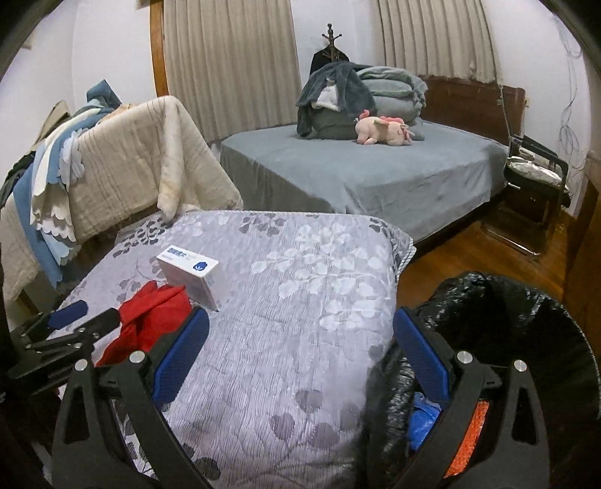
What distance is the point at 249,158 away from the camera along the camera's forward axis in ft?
3.86

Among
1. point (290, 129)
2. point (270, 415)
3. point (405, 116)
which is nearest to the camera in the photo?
point (270, 415)

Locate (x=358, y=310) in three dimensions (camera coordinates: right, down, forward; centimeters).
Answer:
(6.0, 6.7, 23.2)

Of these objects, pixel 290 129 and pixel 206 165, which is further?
pixel 290 129

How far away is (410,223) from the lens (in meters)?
0.80

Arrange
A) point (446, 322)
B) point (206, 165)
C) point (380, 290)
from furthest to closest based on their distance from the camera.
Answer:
point (206, 165), point (380, 290), point (446, 322)

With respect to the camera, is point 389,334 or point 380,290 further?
point 380,290

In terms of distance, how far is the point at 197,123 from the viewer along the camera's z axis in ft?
6.54

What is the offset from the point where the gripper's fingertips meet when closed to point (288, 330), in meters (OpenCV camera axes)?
(-0.015, 0.050, 0.099)

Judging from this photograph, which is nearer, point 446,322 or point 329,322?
point 446,322

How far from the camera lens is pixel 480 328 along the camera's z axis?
20.4 cm

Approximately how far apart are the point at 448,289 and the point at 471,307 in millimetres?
43

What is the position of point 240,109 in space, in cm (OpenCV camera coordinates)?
(-66.2, -149.2, 213.3)

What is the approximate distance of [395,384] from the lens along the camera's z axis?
0.14 meters

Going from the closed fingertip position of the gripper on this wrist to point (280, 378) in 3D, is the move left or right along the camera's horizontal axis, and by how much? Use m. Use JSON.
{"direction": "left", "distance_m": 0.020}

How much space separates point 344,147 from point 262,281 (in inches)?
36.11

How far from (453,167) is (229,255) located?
1.01 m

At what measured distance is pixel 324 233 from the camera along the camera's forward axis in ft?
1.18

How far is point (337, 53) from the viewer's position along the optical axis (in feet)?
6.79

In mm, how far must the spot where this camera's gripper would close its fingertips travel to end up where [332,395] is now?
96

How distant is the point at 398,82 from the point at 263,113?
1696mm

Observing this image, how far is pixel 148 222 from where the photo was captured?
1.611ft

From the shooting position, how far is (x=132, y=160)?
429mm

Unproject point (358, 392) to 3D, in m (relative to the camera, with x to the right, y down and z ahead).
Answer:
(0.047, 0.121, 0.159)

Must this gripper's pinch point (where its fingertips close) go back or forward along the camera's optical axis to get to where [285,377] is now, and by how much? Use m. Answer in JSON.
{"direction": "forward", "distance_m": 0.054}

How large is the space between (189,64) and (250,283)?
2.54 meters

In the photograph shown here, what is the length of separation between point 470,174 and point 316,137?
3.263 ft
